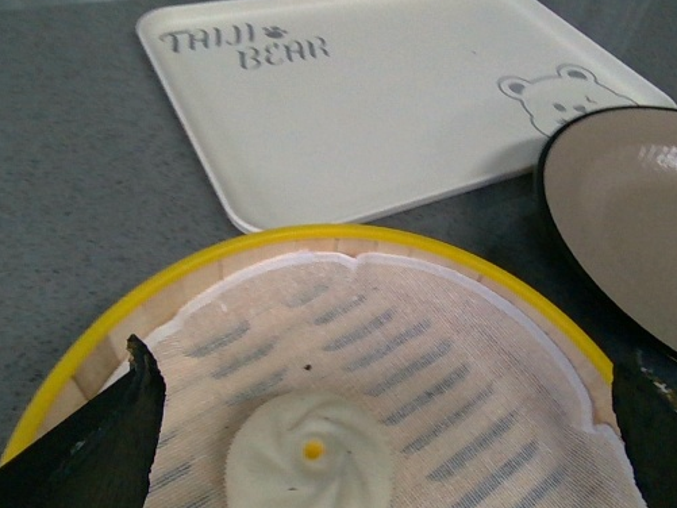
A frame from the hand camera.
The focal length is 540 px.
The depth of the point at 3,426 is 0.222 m.
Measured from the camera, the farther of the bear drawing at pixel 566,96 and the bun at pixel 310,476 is the bear drawing.
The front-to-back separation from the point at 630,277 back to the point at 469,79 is 0.162 m.
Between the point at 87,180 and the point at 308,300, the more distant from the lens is the point at 87,180.
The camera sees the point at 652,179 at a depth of 0.348 m.
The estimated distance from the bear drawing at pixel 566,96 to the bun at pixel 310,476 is 0.396 m.
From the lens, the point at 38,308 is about 0.259 m away.
